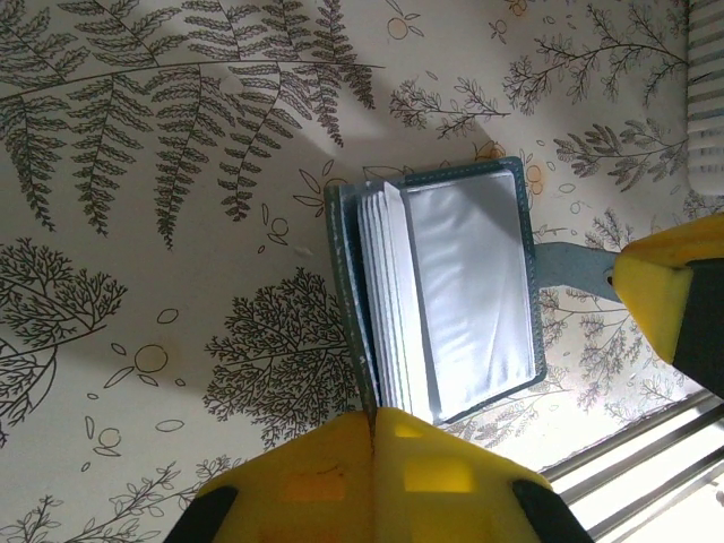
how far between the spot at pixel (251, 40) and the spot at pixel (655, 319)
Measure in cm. 16.1 cm
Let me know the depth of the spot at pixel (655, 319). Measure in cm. 14.5 cm
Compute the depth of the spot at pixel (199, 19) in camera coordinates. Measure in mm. 133 mm
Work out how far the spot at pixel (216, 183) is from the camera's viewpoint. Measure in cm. 13.9 cm
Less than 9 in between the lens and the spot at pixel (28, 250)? yes
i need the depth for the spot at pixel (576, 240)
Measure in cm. 21.6 cm
